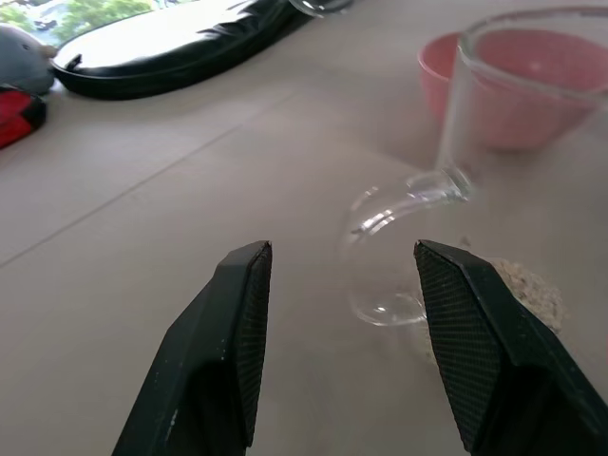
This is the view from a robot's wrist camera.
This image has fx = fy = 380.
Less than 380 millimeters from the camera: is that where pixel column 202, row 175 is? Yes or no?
yes
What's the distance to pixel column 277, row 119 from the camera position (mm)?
I'd say 283 millimeters.
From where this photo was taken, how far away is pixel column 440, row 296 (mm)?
Approximately 83 millimeters.
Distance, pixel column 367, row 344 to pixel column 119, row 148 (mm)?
They're about 241 millimeters apart.
